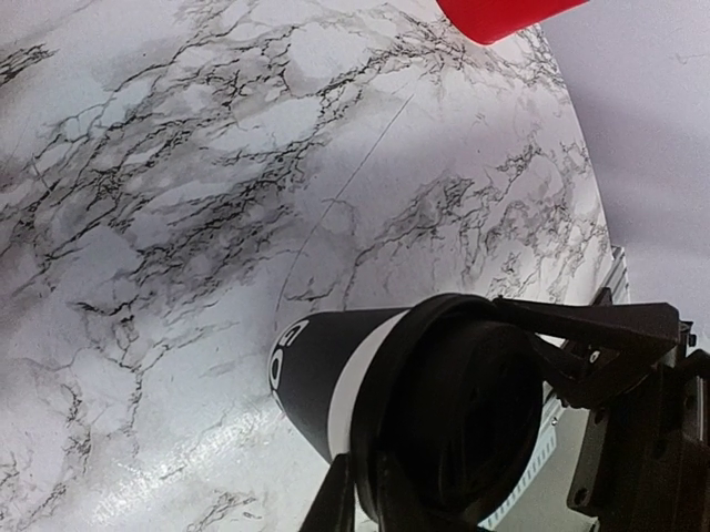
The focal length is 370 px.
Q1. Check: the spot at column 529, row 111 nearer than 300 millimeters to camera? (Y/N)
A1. N

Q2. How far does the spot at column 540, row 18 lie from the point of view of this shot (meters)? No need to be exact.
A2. 0.26

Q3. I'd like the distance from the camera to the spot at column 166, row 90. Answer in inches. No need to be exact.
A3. 6

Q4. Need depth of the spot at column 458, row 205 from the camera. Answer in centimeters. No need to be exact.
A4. 28

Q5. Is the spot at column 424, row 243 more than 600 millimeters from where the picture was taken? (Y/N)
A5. N

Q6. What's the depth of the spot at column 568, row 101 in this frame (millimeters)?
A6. 429

